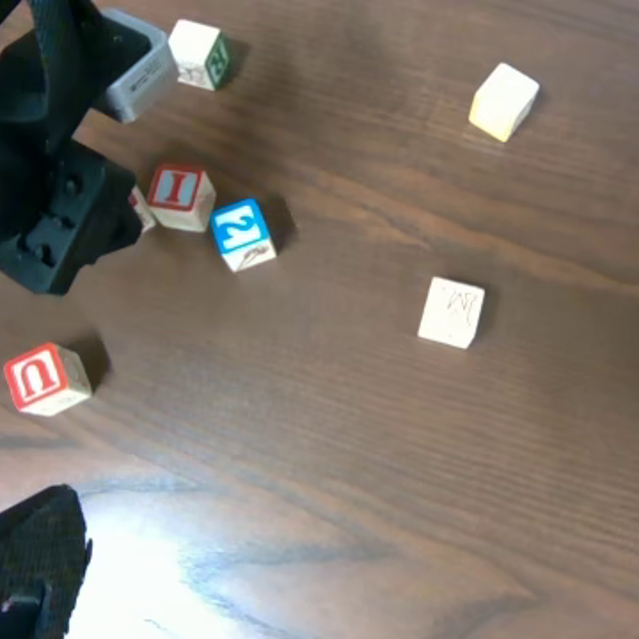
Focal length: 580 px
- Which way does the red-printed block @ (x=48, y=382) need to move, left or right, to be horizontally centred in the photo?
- right
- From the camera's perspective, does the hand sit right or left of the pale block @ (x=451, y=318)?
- left
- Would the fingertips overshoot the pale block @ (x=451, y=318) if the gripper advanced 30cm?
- yep
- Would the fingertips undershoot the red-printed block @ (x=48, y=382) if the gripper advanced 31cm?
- nope
